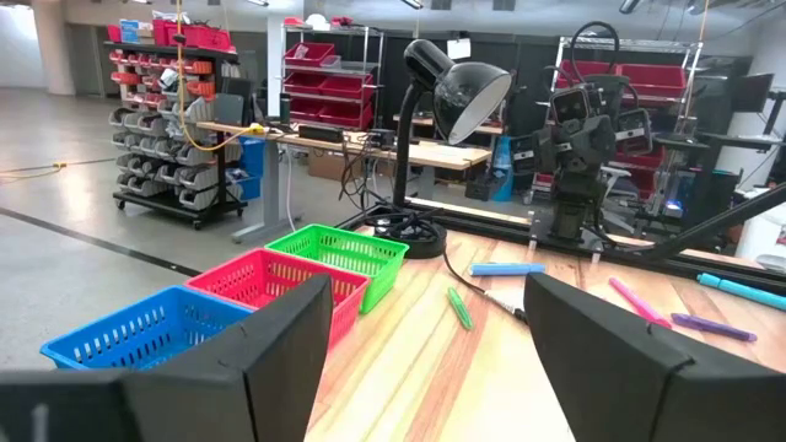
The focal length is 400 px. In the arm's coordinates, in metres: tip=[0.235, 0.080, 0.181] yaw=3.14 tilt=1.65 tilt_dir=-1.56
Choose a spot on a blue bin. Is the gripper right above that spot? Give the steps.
Blue bin: pixel (135, 338)
Going straight down, the gripper lands: below the image
Error right in the image: about -0.218 m
Error up in the image: about 0.199 m
Image right, in the arm's axes = (cos(yaw), sin(yaw)) = (cos(3.14), sin(3.14)) = (-1.000, 0.002)
Image up, in the arm's axes = (-sin(yaw), cos(yaw)) = (-0.002, -1.000)
Move = error right * image right + error up * image up = -0.218 * (-1.000, 0.002) + 0.199 * (-0.002, -1.000) = (0.218, -0.199) m
New position = tip + move = (0.235, 0.080) + (0.218, -0.199) = (0.453, -0.119) m
Distance to move = sqrt(0.218^2 + (-0.199)^2) = 0.295 m
Lined up (within 0.02 m)? 0.295 >= 0.02, so no
